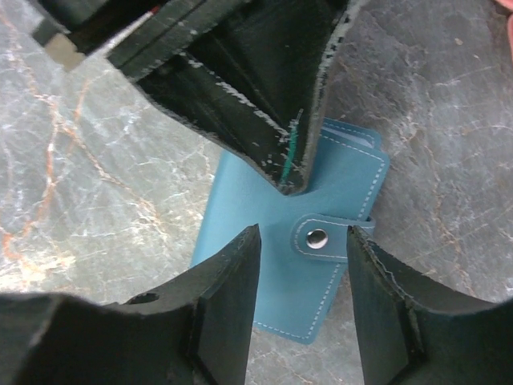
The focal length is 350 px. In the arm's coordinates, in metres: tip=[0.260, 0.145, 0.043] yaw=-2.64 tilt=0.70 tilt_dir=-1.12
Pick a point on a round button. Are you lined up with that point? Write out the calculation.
Round button: at (317, 237)
Spot straight below the gripper: (302, 225)
Gap right in the picture ~ 0.007 m
Gap up in the picture ~ -0.007 m
Picture right, in the arm's axes = (cos(yaw), sin(yaw)) = (cos(-2.64), sin(-2.64)) = (-0.877, -0.481)
Picture up, in the arm's axes = (-sin(yaw), cos(yaw)) = (0.481, -0.877)
Move = gap right * picture right + gap up * picture up = 0.007 * (-0.877, -0.481) + (-0.007) * (0.481, -0.877) = (-0.010, 0.003) m
New position = tip + move = (0.260, 0.145) + (-0.010, 0.003) = (0.250, 0.148) m
Length of the move = sqrt((-0.010)**2 + 0.003**2) = 0.010 m
Lined up (within 0.02 m)? 0.010 < 0.02, so yes
